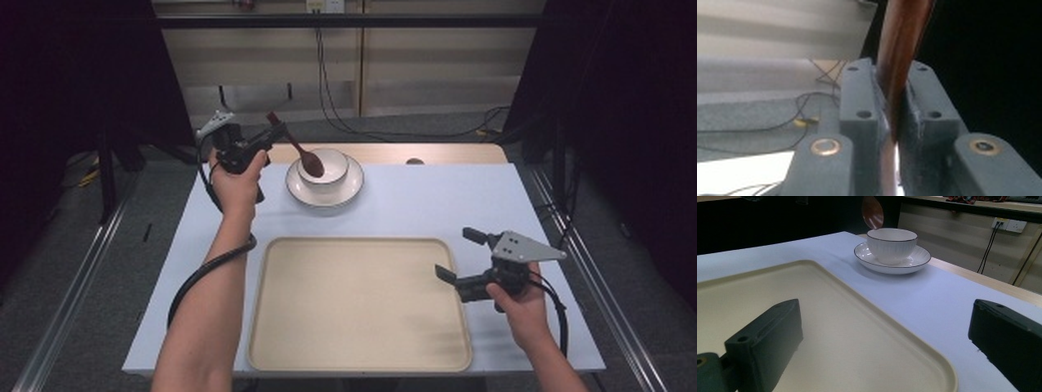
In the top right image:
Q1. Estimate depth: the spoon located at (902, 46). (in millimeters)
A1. 87mm.

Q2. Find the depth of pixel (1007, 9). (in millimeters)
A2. 1381mm.

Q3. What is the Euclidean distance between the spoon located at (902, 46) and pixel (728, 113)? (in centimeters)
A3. 166.0cm.

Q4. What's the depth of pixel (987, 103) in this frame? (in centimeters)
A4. 144.2cm.

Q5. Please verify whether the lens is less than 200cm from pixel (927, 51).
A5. Yes.

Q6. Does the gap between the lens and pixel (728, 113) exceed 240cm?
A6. No.

